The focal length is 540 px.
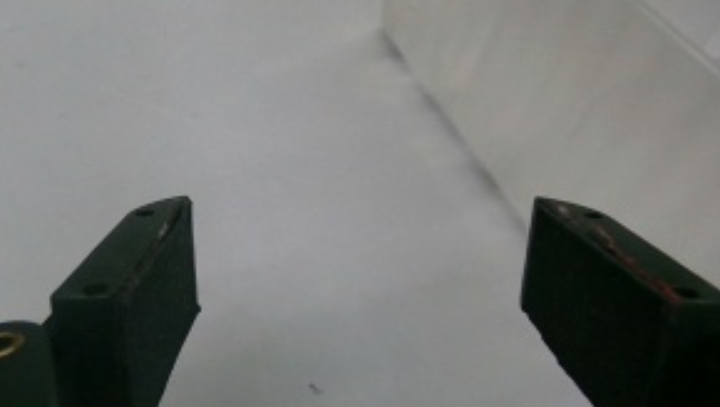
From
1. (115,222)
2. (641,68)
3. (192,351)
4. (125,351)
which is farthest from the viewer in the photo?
(115,222)

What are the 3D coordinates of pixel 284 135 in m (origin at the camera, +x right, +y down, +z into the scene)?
(-0.031, -0.028, 0.219)

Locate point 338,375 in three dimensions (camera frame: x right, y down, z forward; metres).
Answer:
(-0.007, 0.052, 0.163)

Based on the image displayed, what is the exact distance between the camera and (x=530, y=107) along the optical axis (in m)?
0.182

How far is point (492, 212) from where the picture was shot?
211 millimetres

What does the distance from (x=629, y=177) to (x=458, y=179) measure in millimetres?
75

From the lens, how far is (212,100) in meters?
0.224

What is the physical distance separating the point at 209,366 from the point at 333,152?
0.320 ft

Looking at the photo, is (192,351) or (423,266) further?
(423,266)

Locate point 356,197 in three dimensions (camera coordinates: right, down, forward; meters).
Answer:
(-0.002, -0.002, 0.205)

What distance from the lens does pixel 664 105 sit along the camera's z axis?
0.136 m

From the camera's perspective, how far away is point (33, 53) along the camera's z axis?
22.5 cm

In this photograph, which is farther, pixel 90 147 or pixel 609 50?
pixel 90 147

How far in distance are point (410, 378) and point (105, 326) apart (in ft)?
0.385

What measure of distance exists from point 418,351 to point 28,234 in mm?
135

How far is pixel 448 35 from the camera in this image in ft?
0.703

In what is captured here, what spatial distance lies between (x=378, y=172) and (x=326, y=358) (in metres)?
0.079

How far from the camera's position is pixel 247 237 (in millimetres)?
187

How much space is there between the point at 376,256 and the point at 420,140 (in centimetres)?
6.2

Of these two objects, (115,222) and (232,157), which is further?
(232,157)

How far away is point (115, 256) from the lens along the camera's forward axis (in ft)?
0.251

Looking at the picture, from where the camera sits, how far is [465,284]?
19.0 centimetres

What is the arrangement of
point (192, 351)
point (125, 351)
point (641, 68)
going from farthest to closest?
point (192, 351) > point (641, 68) > point (125, 351)
